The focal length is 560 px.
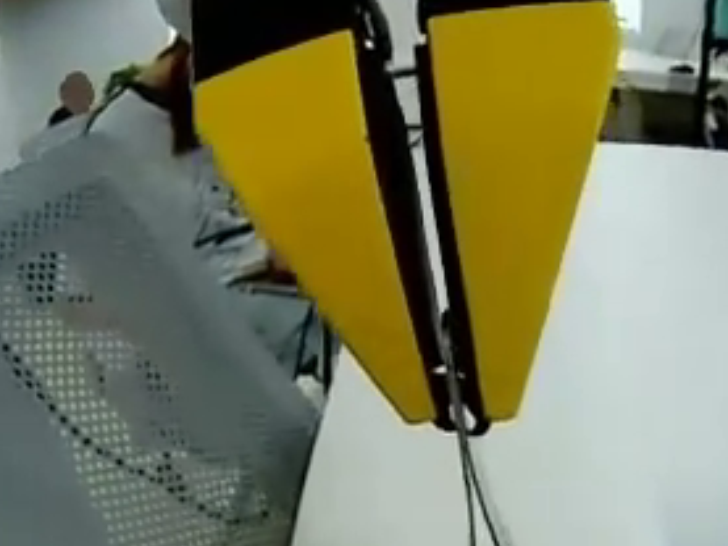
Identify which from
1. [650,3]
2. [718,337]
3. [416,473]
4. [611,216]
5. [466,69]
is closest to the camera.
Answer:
[466,69]

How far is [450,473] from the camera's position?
196mm

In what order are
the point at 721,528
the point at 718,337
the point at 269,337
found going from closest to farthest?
1. the point at 721,528
2. the point at 718,337
3. the point at 269,337

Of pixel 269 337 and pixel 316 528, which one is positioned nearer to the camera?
pixel 316 528

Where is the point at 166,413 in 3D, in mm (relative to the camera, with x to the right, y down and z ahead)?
(-74, 47, 191)

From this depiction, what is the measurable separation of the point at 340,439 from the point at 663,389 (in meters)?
0.14

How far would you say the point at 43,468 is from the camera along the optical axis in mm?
148

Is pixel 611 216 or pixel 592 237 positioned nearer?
pixel 592 237

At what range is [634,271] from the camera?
0.32m

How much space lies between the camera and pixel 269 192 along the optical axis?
0.201 ft

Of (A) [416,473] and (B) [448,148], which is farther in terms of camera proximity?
(A) [416,473]

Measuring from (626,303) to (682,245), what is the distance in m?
0.11

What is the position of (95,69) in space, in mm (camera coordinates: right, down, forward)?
(-2131, -1631, 3741)

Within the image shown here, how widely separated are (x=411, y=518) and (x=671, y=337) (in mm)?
168

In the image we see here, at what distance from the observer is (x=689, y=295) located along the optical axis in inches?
11.34

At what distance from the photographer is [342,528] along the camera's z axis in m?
0.18

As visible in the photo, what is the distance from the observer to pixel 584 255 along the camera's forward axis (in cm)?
34.9

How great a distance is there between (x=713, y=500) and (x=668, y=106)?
8.187 ft

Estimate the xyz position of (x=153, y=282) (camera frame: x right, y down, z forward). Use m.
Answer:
(-0.081, 0.000, 0.202)

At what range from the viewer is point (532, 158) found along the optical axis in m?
0.06

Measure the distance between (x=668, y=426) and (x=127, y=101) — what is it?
33.30 inches

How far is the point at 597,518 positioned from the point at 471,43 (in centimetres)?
16.8

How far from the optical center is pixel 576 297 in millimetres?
300
